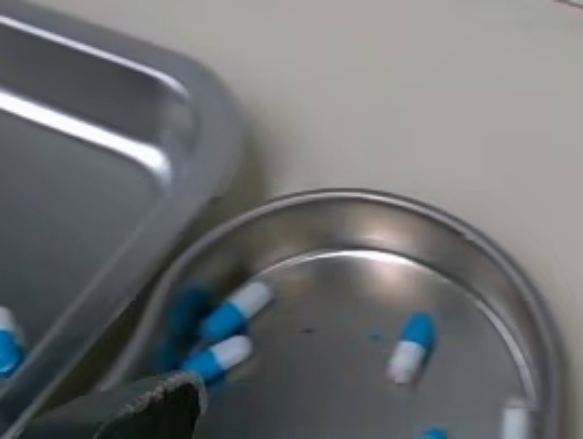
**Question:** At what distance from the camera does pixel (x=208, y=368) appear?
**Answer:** approximately 22.1 cm

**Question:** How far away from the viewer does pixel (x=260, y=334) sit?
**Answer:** approximately 22.9 cm

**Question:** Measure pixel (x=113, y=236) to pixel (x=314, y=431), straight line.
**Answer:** approximately 9.4 cm

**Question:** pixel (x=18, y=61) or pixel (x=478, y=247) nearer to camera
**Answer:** pixel (x=478, y=247)

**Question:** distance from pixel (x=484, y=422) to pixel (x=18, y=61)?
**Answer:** approximately 20.6 cm

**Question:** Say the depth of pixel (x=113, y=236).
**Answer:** approximately 26.6 cm

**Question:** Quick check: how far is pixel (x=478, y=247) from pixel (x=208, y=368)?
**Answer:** approximately 7.7 cm

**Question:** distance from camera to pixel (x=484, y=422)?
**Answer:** approximately 19.8 cm

